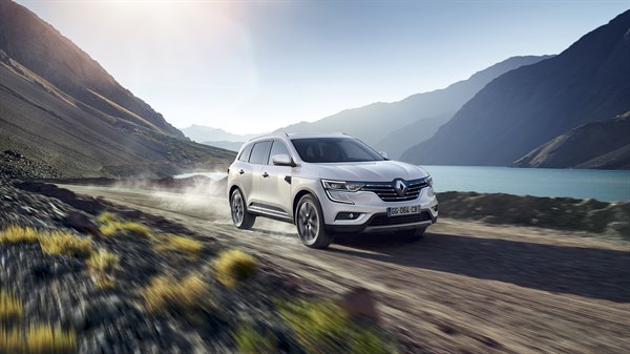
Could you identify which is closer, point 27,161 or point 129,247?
point 129,247

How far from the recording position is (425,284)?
5371mm

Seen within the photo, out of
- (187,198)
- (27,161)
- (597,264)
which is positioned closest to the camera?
(597,264)

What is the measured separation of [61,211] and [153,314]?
6546 mm

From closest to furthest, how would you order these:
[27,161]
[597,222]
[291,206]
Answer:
1. [291,206]
2. [597,222]
3. [27,161]

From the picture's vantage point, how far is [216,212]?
1429 centimetres

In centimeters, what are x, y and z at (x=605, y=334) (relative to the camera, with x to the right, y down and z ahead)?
(237, 129, 388)

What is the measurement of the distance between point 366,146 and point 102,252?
5450mm

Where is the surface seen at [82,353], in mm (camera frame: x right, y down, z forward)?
(-1194, 906, 2438)

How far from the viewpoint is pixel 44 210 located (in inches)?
324

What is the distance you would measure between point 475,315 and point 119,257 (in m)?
3.41

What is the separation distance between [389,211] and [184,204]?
39.1 ft

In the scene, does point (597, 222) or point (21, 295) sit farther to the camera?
point (597, 222)

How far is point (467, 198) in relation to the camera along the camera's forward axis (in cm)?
1255

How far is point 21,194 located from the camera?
33.6 feet

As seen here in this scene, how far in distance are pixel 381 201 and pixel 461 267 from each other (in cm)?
144

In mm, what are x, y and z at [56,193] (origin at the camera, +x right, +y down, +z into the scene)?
(-9123, 592, 16734)

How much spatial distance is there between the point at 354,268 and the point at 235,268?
2088mm

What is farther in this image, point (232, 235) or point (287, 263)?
point (232, 235)

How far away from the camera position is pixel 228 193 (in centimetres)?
1053

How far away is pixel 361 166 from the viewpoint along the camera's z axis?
7.52 meters

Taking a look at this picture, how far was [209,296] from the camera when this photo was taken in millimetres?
3594

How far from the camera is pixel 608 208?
9.75m
